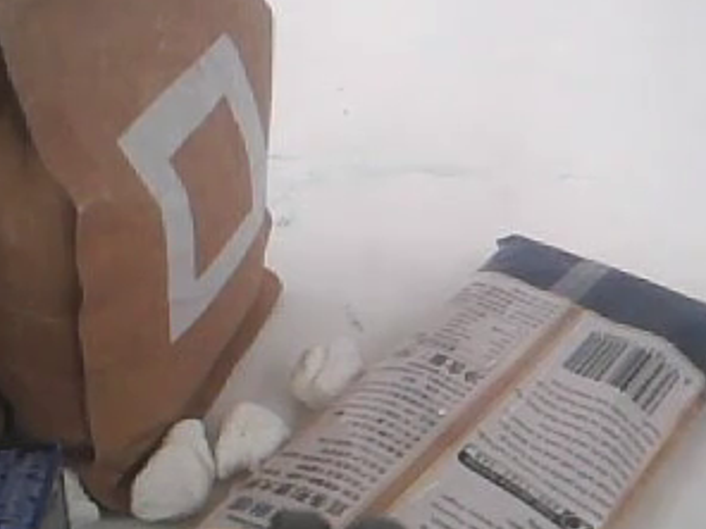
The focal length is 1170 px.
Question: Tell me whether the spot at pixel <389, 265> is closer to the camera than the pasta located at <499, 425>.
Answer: no

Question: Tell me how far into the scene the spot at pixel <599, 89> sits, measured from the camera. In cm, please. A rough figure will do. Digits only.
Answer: 60

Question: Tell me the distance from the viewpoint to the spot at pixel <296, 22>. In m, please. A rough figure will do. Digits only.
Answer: 0.65

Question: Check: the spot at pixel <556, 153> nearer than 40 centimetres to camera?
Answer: no

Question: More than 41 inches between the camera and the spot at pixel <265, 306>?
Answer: no

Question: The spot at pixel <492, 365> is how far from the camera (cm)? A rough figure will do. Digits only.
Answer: 37

